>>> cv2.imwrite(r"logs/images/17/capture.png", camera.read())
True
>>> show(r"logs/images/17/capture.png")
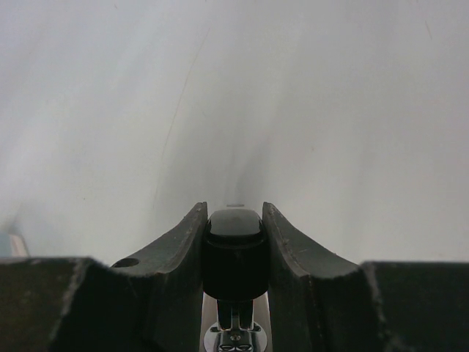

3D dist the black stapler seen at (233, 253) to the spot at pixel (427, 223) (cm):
21.1
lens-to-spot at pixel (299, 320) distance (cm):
6.7
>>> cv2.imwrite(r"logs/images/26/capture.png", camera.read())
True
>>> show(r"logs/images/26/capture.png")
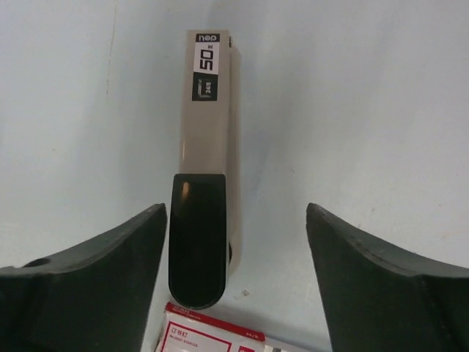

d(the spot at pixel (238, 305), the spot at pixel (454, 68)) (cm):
20.1
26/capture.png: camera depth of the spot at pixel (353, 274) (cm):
8.8
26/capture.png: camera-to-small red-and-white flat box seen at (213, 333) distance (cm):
17.6
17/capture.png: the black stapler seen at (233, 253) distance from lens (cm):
12.1
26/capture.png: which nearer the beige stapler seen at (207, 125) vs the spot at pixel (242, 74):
beige stapler seen at (207, 125)
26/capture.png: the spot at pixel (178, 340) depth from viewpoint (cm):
17.8
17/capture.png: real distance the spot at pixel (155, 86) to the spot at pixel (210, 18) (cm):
11.8
